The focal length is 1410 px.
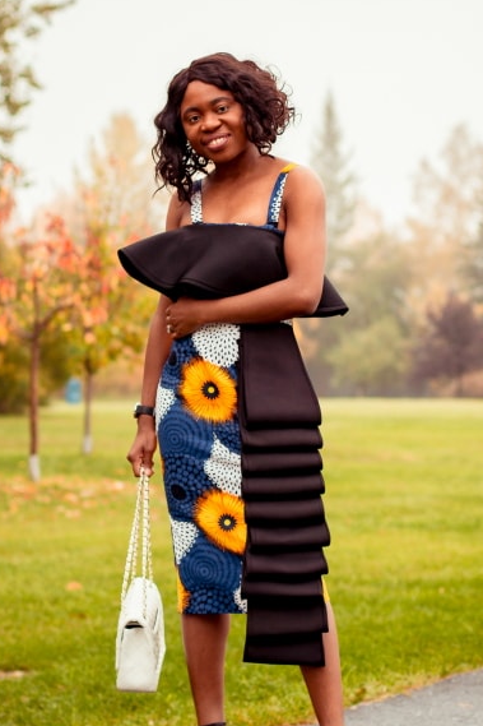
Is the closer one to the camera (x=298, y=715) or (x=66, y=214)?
(x=298, y=715)

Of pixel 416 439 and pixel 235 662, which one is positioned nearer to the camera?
pixel 235 662

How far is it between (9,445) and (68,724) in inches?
731

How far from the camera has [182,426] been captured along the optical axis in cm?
415

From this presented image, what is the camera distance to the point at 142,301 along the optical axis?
1884 centimetres

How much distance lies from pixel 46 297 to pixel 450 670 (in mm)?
10841

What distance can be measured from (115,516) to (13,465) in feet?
17.8

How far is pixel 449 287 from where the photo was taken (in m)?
76.7

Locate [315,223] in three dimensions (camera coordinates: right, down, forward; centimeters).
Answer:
(22, -41, 415)

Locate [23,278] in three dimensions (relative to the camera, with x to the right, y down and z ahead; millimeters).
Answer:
(-2606, -1006, 16818)

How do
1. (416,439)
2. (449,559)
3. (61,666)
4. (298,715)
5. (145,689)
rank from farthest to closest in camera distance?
(416,439) > (449,559) > (61,666) > (298,715) > (145,689)

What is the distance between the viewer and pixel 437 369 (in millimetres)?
65438

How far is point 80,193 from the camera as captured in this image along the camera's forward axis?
20864 millimetres

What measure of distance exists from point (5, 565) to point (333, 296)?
645 cm

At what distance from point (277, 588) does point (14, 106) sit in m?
26.1

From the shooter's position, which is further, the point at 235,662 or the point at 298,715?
the point at 235,662

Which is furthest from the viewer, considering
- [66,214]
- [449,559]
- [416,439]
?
[66,214]

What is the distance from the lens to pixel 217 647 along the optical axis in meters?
4.28

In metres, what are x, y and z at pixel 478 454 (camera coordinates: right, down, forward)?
(3.95, 1.53, 23.54)

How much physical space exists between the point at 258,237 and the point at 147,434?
704 mm

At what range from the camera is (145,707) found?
5704mm

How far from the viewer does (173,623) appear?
7.91 meters

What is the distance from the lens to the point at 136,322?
18992mm
